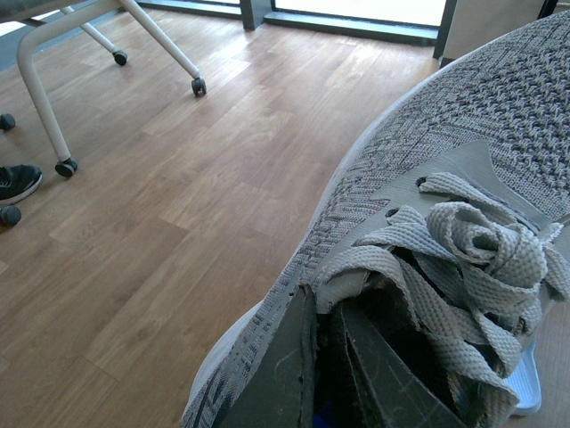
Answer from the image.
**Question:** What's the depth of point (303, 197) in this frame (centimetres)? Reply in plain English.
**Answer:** 85.1cm, roughly.

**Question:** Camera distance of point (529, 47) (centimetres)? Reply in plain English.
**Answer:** Looks like 13.7cm.

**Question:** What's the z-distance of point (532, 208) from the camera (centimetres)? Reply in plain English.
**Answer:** Estimated at 10.1cm.

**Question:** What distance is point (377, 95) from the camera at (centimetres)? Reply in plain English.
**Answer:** The depth is 110.7cm.

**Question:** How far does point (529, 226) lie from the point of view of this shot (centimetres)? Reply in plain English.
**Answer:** Roughly 9.7cm from the viewpoint.

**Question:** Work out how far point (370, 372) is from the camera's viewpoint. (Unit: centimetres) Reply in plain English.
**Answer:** About 6.7cm from the camera.

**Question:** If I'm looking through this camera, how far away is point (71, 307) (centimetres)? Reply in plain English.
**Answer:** I'd say 70.8cm.

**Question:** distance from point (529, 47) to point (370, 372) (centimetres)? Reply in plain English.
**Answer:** It's about 14.2cm.

